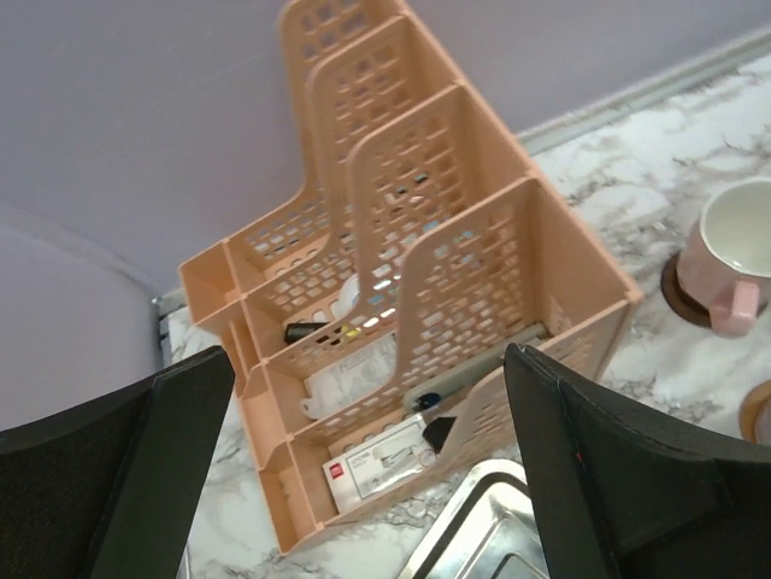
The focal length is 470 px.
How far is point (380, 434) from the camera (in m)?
0.451
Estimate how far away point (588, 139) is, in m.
0.550
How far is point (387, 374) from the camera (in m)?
0.490
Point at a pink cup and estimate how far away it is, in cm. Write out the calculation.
Pixel: (724, 264)
Opposite edges: (724, 192), (724, 333)
Span in the image = 333 - 192 = 141 px
Real span ~ 11.0 cm
Depth = focal length * real span / span in the image = 470 * 11.0 / 141 = 36.7 cm
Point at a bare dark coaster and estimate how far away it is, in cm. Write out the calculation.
Pixel: (681, 302)
Opposite edges: (666, 263), (696, 325)
Span in the image = sqrt((696 - 666)**2 + (325 - 263)**2) = 69 px
Real span ~ 6.6 cm
Depth = focal length * real span / span in the image = 470 * 6.6 / 69 = 45.0 cm
